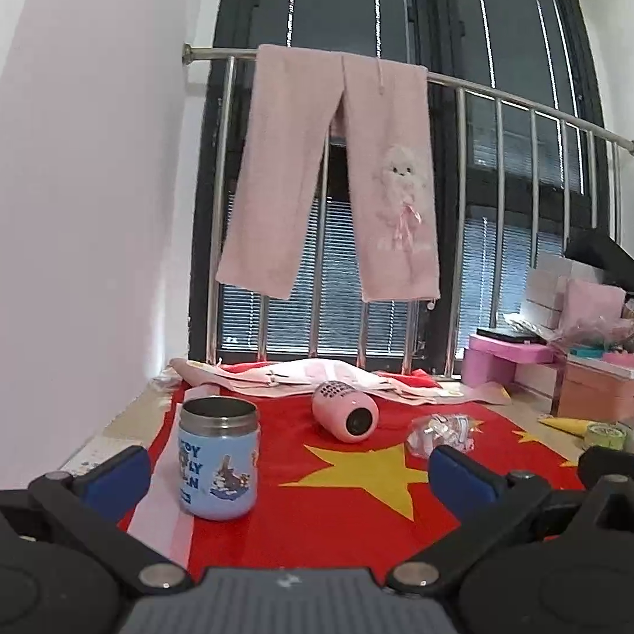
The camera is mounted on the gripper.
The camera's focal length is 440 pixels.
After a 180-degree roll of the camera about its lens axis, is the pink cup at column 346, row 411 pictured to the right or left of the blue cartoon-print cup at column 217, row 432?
Left.
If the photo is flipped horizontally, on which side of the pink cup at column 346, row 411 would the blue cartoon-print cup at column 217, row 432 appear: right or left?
Right.
